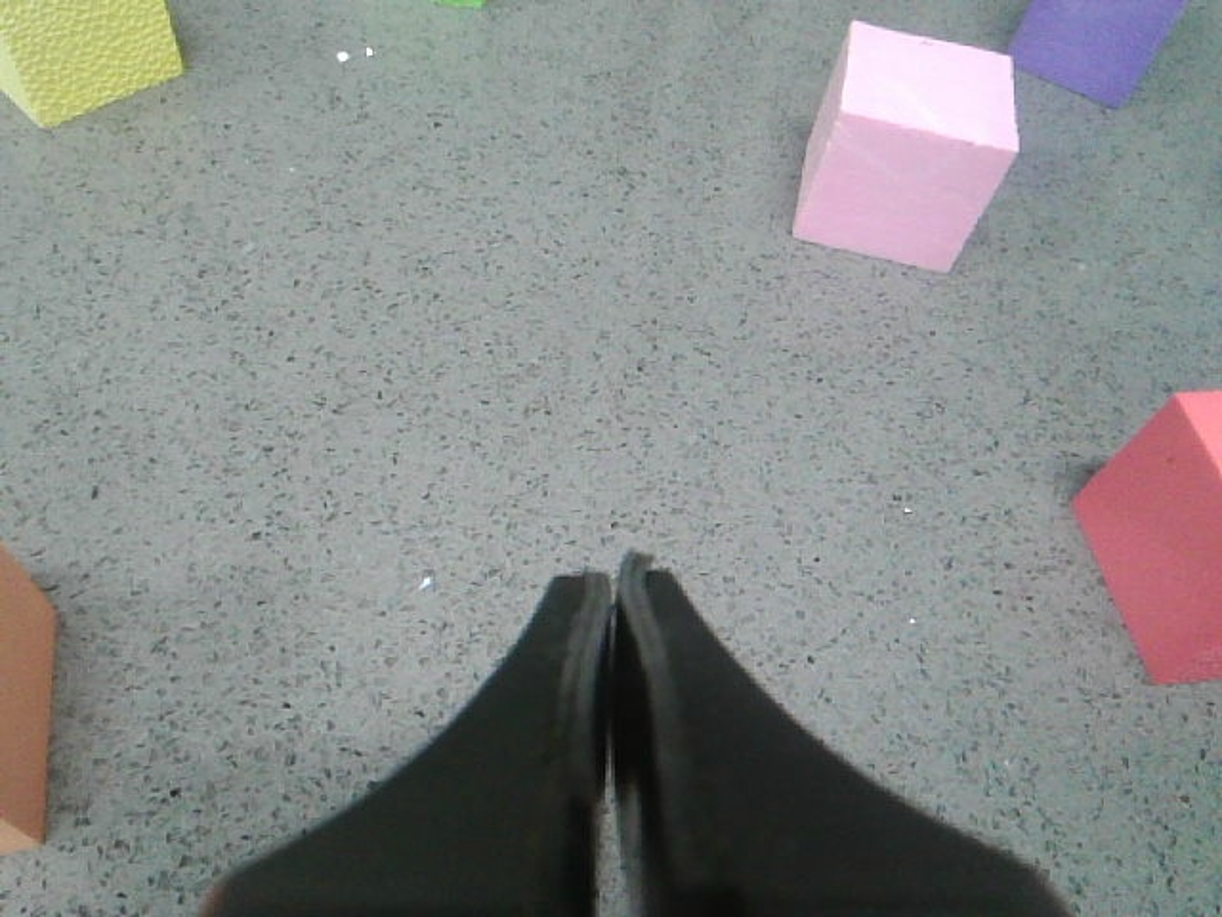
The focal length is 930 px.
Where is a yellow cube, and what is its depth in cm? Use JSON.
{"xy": [73, 56], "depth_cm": 34.9}
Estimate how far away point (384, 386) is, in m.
0.30
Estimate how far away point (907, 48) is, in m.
0.35
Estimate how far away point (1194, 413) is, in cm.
25.8
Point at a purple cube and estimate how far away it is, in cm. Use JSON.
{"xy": [1089, 46], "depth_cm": 43.8}
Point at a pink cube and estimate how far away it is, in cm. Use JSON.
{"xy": [913, 138], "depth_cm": 32.5}
